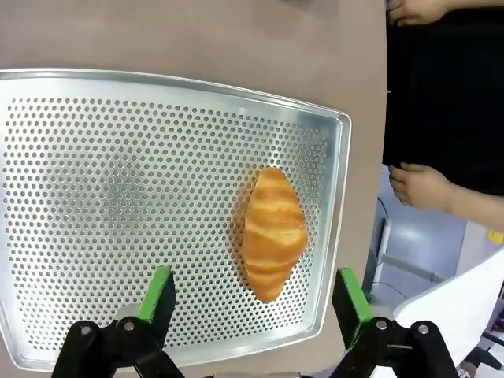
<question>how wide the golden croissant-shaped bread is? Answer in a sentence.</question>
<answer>The real-world width of the golden croissant-shaped bread is close to 6.5 cm.</answer>
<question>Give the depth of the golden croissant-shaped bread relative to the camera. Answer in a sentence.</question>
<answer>The depth of the golden croissant-shaped bread is 26.6 cm.</answer>
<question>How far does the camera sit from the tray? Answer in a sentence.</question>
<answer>The tray appears at a camera distance of 24.2 cm.</answer>
